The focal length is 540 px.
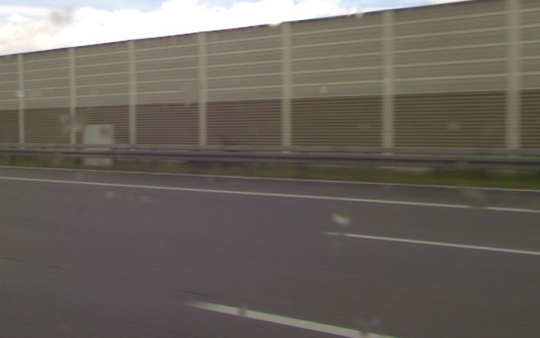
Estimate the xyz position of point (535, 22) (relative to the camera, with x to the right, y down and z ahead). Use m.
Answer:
(8.53, -4.63, 18.81)

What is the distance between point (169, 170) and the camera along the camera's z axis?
67.2 feet

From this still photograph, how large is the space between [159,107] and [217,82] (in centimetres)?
320

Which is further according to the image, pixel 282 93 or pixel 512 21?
pixel 282 93

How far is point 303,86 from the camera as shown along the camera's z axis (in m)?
22.2

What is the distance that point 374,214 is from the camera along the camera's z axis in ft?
33.4

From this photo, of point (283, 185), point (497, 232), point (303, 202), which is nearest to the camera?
point (497, 232)

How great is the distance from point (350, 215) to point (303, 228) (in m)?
1.67

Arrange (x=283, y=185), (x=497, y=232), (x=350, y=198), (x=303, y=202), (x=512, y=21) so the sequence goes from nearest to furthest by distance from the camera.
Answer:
(x=497, y=232) < (x=303, y=202) < (x=350, y=198) < (x=283, y=185) < (x=512, y=21)

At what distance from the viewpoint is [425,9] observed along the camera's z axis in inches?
791

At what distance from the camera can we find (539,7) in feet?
61.5

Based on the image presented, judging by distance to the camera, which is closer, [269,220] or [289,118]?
[269,220]

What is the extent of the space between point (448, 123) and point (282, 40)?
23.3 feet

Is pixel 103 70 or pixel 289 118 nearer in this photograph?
pixel 289 118

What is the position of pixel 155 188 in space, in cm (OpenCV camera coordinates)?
(-306, 49, 1426)

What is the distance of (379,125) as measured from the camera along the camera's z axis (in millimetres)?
20976

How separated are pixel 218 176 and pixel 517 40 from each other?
10758mm

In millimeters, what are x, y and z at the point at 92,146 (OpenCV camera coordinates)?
(-7210, -869, 21345)

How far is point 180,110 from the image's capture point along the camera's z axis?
24527 millimetres

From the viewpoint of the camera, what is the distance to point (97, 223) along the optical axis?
870cm

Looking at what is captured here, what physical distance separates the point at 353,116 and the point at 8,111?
19860 mm

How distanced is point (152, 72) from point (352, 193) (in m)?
14.8

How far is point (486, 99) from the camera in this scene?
19434mm
